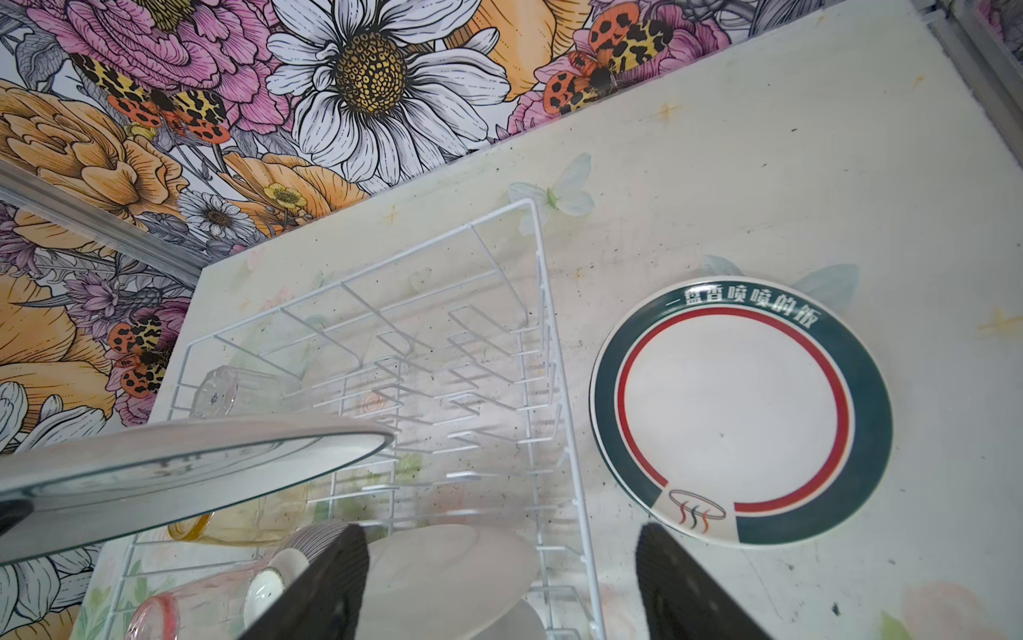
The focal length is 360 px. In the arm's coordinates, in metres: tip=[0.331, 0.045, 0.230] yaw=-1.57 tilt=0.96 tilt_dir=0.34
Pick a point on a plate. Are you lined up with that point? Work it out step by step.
Plate: at (740, 409)
Going straight down, the gripper lands at: (620, 517)
Error right in the image ≈ 0.094 m
Error up in the image ≈ 0.066 m
Image right, in the arm's axes = (cos(yaw), sin(yaw)) = (cos(-1.57), sin(-1.57)) = (0.001, -1.000)
Image up, in the arm's axes = (-sin(yaw), cos(yaw)) = (1.000, 0.001)
Move = error right * image right + error up * image up = 0.094 * (0.001, -1.000) + 0.066 * (1.000, 0.001) = (0.066, -0.094) m
Target = tip + move = (0.331, 0.045) + (0.066, -0.094) = (0.397, -0.049) m
Length of the move = sqrt(0.066^2 + (-0.094)^2) = 0.115 m
Lined up (within 0.02 m)? 0.115 >= 0.02, so no
